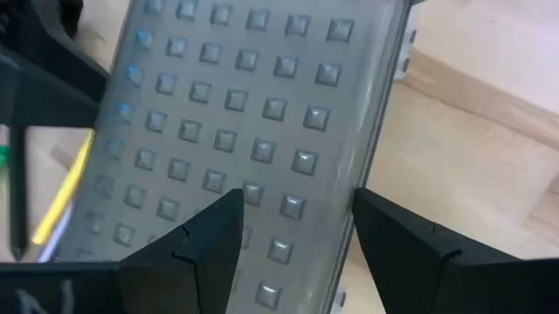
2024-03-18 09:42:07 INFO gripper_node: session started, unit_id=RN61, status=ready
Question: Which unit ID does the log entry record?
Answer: RN61

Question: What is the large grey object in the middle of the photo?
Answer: It appears to be a flat panel or lid covered with rows of small raised square studs.

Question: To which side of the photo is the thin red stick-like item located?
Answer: The left side, but it is yellow, not red.

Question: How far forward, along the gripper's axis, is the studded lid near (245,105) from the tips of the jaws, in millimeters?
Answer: About 27 mm, forward only.

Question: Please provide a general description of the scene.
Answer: A large grey panel with a grid of raised square studs lies at an angle above a pale, wood-like surface. Black gripper parts are visible at the bottom of the view, and another dark object is at the upper left. A thin yellow item and a small patch of green can be seen near the left edge.

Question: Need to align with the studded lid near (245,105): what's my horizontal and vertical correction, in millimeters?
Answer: 24 mm to the left and 34 mm up, then it's aligned.

